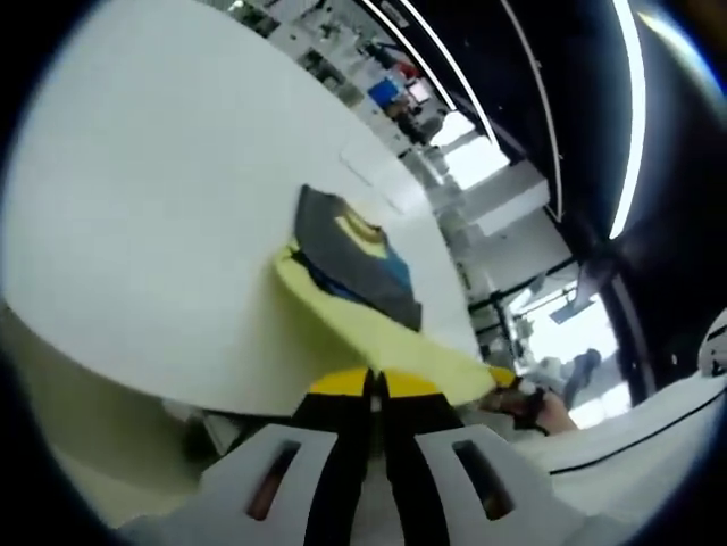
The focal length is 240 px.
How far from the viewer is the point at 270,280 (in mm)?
258

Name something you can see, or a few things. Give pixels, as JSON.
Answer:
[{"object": "white table", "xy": [148, 228]}, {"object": "yellow garment", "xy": [369, 324]}]

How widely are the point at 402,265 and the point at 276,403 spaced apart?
42.8 centimetres

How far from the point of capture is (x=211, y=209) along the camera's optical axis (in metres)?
0.224

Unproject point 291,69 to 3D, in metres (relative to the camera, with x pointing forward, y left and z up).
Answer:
(0.647, 0.309, 0.746)

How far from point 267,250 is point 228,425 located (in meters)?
0.201

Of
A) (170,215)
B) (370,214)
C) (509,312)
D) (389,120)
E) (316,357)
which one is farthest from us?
(389,120)

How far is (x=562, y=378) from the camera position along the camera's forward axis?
1.052 ft

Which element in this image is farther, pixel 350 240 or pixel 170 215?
pixel 350 240

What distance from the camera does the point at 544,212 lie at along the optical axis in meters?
4.391

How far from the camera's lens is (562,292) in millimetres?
1487

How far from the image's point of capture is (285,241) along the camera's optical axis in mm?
304

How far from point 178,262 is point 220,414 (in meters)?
0.141

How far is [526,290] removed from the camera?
40.22 inches

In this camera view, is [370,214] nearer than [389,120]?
Yes

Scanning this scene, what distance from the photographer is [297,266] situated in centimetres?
29.3

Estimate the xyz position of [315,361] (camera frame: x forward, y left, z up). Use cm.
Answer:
(25.6, 6.6, -10.7)

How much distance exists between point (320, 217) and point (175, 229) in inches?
9.37
